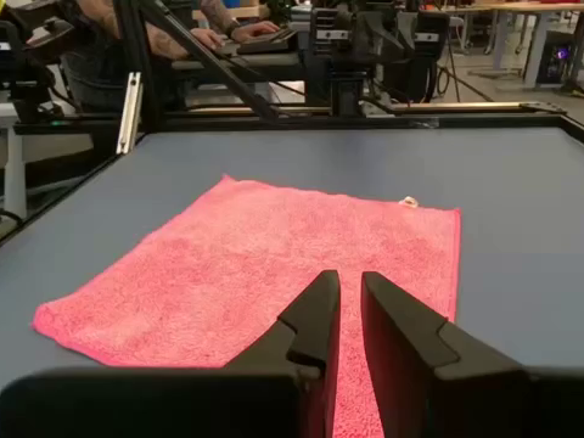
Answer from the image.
What's the distance from my viewpoint to pixel (91, 89)?
Approx. 829 mm.
Please verify whether the lens is less than 400 mm from pixel (110, 121).
No.
I want to know how far pixel (357, 156) is from the camera.
Approx. 608 mm.
Estimate depth: pixel (167, 253).
Approx. 390 mm.
